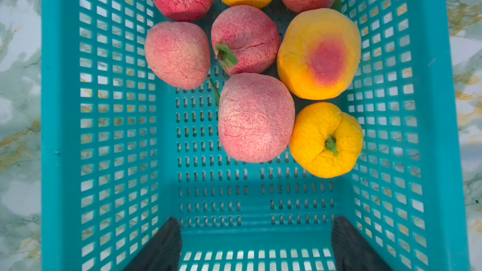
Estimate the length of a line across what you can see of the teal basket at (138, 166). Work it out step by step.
Physical size ≈ 26.4 cm
Edge pixels: (42, 107), (454, 107)
Size in pixels = 454 - 42 = 412 px
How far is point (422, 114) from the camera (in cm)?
14.9
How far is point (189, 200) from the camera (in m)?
0.241
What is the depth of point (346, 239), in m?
0.081
